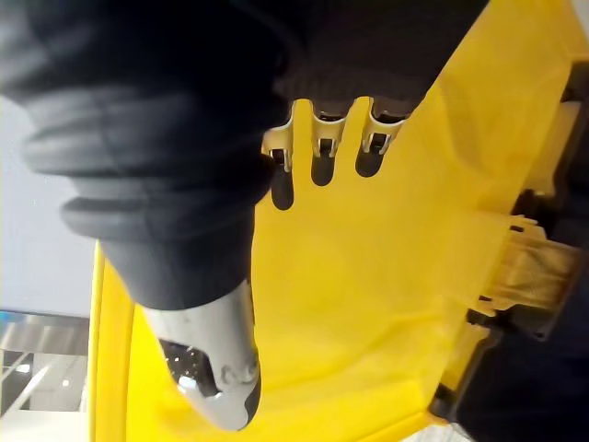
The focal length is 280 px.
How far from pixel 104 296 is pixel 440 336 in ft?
0.972

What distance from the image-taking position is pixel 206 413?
0.084 metres

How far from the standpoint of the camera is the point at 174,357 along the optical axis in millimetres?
73

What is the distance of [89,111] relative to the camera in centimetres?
4.2

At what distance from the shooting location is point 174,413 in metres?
0.161

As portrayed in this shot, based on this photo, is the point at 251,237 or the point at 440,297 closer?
the point at 251,237

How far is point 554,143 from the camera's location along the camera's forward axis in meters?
0.268

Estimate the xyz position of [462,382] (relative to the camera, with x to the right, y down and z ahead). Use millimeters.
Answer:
(193, 166, 301)

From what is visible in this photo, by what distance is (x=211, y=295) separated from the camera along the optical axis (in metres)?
0.064

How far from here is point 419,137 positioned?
0.712ft

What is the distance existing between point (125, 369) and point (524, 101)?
0.364 metres

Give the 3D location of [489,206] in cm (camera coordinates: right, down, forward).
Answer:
(19.2, -2.2, 26.3)

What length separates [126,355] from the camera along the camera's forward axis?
0.134 m

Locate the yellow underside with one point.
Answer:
[368, 295]

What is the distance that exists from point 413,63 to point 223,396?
0.321 feet

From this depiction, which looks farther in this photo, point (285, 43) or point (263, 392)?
point (263, 392)

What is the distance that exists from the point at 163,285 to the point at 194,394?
39mm

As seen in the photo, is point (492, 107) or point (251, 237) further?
point (492, 107)
